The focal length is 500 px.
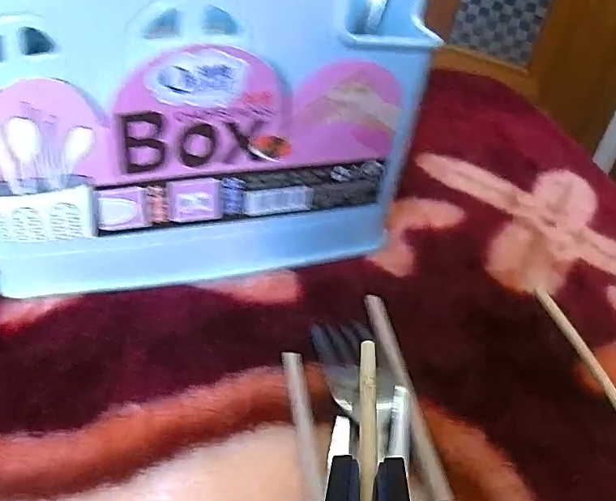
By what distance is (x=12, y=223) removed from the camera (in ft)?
0.576

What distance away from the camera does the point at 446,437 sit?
0.155 m

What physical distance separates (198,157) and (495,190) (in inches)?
7.79

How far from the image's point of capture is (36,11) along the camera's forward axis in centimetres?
12.9

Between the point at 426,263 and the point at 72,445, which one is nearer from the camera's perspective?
the point at 72,445

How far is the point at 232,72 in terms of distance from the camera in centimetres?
16.1

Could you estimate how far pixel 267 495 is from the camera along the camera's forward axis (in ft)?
0.443

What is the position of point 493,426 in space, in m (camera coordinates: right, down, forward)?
(0.065, 0.061, 0.160)

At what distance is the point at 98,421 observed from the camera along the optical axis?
148 mm

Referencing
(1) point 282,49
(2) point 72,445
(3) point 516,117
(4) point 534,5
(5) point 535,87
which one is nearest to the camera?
(2) point 72,445

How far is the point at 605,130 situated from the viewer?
1.381m

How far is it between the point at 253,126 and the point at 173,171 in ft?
0.109

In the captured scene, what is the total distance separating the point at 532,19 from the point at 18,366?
1531mm

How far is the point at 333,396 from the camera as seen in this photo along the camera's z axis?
0.156 m

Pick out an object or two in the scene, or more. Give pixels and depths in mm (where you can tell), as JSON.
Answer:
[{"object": "wooden chopstick", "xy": [367, 387]}, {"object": "red patterned cloth", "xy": [59, 370], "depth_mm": 163}, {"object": "light blue utensil box", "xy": [181, 111], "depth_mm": 164}]

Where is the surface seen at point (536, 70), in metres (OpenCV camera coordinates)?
(0.667, -0.581, 1.353)

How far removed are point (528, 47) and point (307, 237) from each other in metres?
1.429

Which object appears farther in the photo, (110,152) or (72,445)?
(110,152)
